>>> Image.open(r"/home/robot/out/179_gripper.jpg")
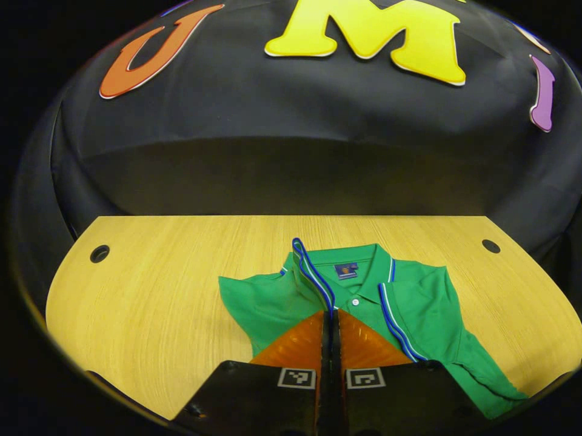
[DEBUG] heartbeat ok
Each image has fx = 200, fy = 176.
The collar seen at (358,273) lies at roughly 22.6 centimeters from the camera.
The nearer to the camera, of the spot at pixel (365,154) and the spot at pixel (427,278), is the spot at pixel (427,278).
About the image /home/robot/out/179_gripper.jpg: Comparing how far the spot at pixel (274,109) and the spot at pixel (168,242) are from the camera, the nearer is the spot at pixel (274,109).
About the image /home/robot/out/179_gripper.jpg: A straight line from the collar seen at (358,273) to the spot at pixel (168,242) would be 30.4 centimeters long.
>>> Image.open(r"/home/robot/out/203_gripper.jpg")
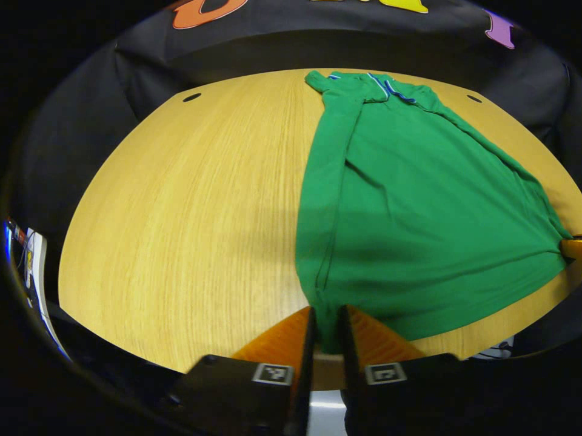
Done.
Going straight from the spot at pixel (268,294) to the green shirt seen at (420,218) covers 14.6 centimeters.
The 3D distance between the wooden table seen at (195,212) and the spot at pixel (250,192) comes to 5.9 centimeters.
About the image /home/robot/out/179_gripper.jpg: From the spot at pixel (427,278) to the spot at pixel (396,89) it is 30.5 centimeters.
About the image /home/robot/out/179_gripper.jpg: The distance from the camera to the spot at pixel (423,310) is 16.4 centimeters.
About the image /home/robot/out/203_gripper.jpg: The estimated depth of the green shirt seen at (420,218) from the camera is 14.3 centimeters.
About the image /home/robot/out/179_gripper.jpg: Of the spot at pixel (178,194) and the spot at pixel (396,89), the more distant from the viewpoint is the spot at pixel (178,194).
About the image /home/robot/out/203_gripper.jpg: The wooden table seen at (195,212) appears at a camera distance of 17.3 centimeters.
